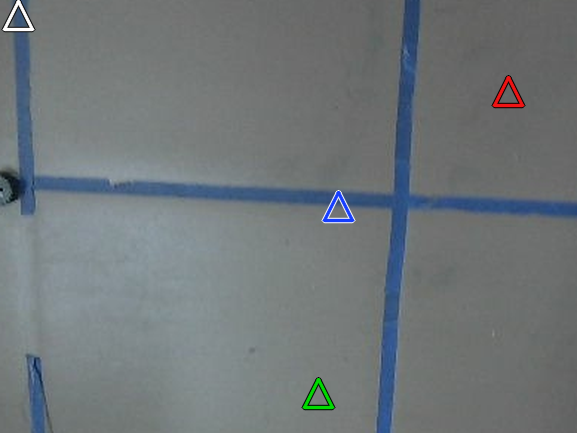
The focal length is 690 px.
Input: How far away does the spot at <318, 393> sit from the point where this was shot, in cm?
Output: Approximately 47.7 cm
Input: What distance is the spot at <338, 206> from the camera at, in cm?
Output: Approximately 45.2 cm
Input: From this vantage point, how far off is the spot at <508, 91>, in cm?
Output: Approximately 42.6 cm
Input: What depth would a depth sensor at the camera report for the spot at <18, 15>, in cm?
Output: Approximately 45.3 cm
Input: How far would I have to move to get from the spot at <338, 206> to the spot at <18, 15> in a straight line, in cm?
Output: Approximately 23.4 cm
